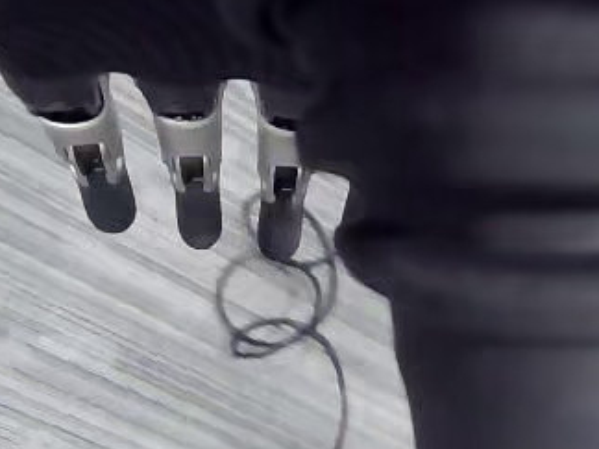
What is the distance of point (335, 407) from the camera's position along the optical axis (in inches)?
26.19

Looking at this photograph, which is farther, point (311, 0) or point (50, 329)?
point (50, 329)

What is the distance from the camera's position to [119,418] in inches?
21.53

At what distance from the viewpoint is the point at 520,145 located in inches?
2.12

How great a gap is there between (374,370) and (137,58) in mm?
672

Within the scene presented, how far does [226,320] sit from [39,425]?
224 mm

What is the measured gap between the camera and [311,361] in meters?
0.67

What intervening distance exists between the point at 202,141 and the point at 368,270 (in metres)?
0.08

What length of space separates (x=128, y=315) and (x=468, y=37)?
1.884ft

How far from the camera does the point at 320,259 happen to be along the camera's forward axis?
0.71 metres

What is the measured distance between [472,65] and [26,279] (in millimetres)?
575

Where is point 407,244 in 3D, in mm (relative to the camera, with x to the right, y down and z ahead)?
(12, 3, 62)

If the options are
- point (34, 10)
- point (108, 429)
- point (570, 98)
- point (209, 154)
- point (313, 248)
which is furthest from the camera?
point (313, 248)

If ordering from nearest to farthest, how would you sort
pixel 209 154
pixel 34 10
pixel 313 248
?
pixel 34 10
pixel 209 154
pixel 313 248

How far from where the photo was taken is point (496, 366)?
0.06m

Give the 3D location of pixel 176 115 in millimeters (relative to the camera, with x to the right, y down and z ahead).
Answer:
(-26, -23, 120)

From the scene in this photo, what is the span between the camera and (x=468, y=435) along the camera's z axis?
65 mm

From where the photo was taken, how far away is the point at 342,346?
2.275 feet

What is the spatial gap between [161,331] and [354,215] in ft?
1.83

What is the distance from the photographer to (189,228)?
0.18 metres

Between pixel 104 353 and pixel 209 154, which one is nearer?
pixel 209 154

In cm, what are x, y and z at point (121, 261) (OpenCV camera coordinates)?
(-19.3, 4.1, 59.1)

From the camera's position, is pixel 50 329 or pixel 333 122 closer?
pixel 333 122
